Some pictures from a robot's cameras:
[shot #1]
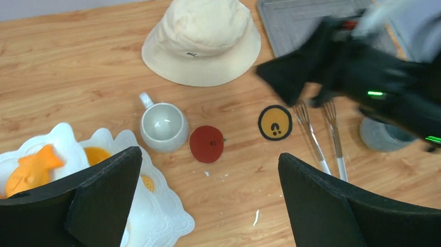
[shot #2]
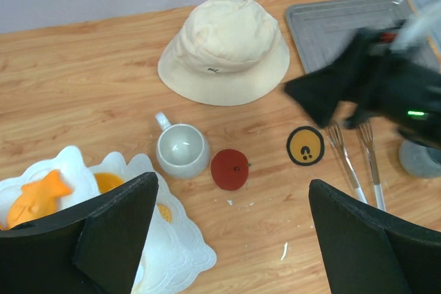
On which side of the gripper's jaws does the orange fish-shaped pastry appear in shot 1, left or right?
left
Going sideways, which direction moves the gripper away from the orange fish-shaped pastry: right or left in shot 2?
right
